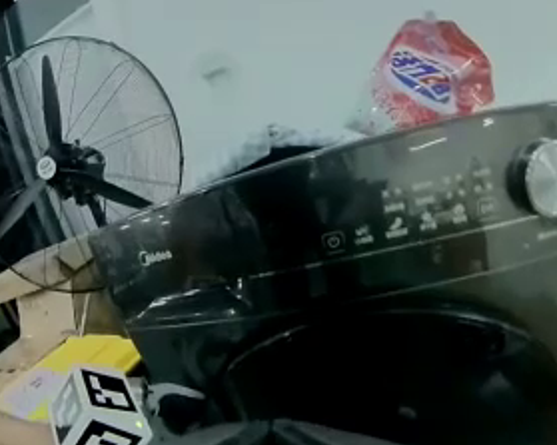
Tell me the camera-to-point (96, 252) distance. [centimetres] Approx. 34cm
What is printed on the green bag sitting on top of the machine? The bag is red, with a blue and white logo.
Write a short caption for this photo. Dark Midea appliance beside a large fan
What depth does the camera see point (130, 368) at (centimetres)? Approx. 62cm
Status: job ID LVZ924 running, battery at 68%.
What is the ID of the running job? LVZ924
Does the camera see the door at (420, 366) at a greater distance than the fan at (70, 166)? No
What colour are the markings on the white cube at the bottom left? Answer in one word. Black
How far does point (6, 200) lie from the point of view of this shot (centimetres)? Approx. 80cm
